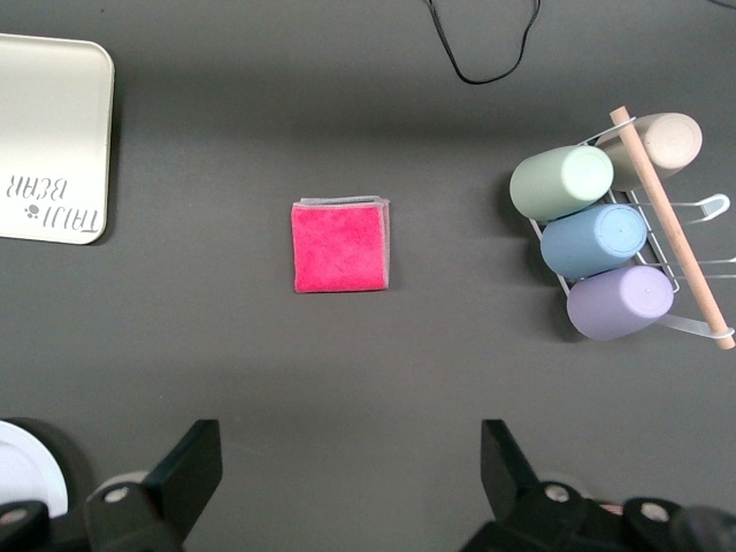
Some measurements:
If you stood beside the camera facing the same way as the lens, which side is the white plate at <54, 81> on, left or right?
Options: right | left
left
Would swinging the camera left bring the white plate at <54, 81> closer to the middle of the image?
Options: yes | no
yes
